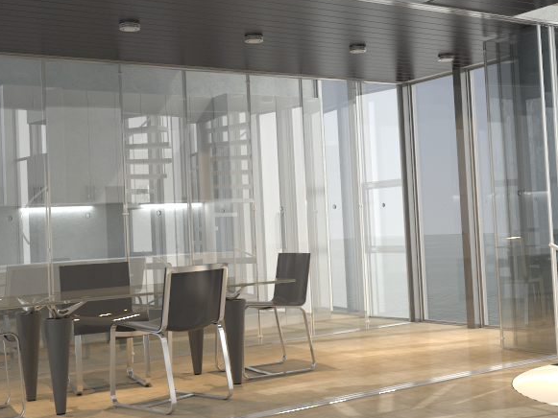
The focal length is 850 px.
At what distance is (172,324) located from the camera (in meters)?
5.48

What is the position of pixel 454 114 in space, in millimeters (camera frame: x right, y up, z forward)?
(1873, 1008, 8979)

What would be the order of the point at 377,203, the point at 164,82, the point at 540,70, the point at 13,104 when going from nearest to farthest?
the point at 540,70 < the point at 13,104 < the point at 164,82 < the point at 377,203

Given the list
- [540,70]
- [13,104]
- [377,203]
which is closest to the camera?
[540,70]

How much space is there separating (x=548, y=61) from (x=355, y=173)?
2753mm

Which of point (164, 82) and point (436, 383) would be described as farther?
point (164, 82)

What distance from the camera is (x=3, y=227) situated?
23.3ft

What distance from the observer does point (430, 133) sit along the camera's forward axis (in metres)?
9.30

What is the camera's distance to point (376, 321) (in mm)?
9142

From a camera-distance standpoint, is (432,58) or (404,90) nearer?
(432,58)

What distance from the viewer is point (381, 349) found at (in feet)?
25.0

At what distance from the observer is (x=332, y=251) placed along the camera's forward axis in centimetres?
890

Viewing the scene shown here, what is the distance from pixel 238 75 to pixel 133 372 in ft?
9.96

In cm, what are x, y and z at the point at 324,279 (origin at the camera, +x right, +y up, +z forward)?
(47, -73, 884)

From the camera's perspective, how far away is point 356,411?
17.0ft

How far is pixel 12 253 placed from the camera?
281 inches

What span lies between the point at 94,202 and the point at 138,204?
1.34ft

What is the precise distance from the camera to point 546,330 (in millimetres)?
6790

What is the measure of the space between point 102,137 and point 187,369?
2168 mm

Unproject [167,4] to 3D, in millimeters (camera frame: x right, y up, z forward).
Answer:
(-758, 1398, 5809)

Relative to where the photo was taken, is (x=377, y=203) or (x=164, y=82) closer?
(x=164, y=82)

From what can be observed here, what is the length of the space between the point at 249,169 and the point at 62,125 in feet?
6.10

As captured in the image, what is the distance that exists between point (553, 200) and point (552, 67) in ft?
3.57
